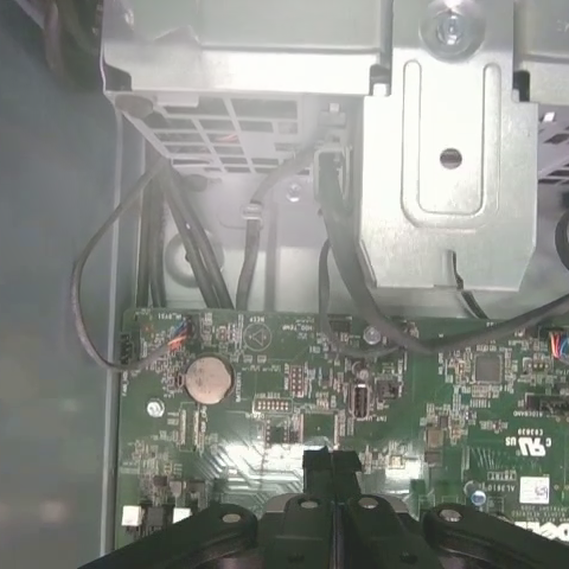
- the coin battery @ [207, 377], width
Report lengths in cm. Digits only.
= 2.0
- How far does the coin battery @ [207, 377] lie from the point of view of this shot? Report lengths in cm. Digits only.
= 20.3
